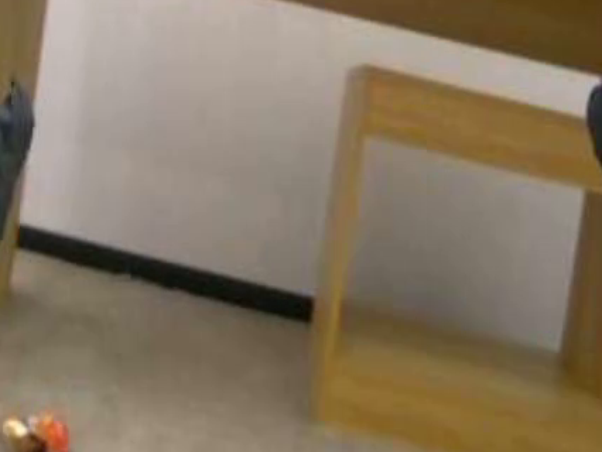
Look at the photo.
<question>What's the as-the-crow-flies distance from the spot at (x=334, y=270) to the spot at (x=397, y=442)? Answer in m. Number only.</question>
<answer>0.24</answer>
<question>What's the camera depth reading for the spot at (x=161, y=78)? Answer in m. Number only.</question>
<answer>1.63</answer>
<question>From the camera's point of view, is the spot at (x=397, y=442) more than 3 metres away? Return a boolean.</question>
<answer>False</answer>
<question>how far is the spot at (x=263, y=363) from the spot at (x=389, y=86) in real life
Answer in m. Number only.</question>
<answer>0.49</answer>
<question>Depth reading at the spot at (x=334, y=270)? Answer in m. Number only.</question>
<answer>1.23</answer>
